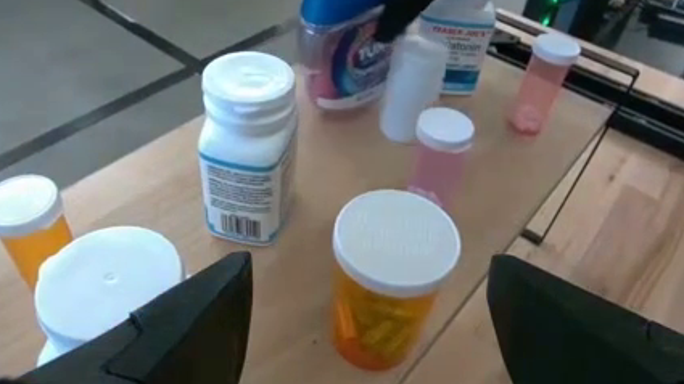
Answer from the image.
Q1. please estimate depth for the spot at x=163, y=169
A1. about 29.4 centimetres

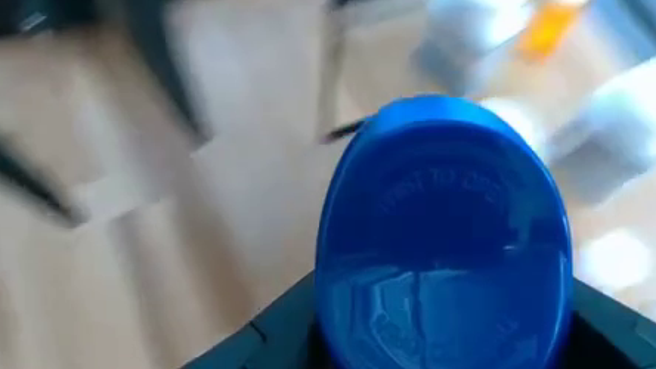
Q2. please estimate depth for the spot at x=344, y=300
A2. about 7.5 centimetres

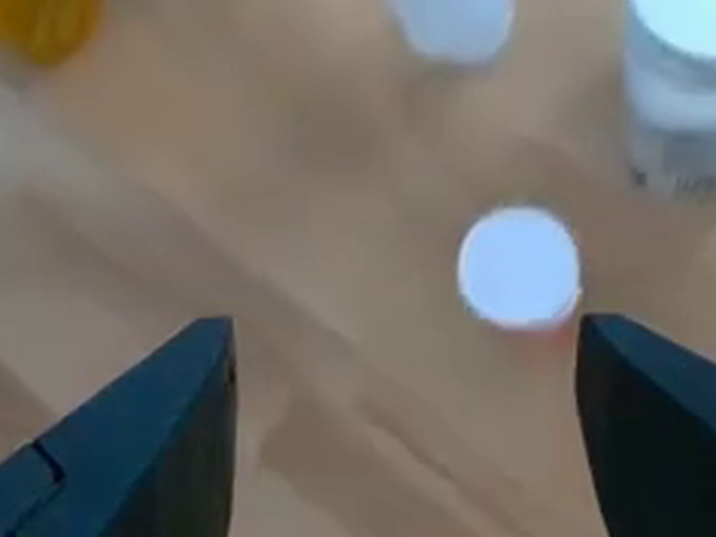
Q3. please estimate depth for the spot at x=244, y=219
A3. about 29.7 centimetres

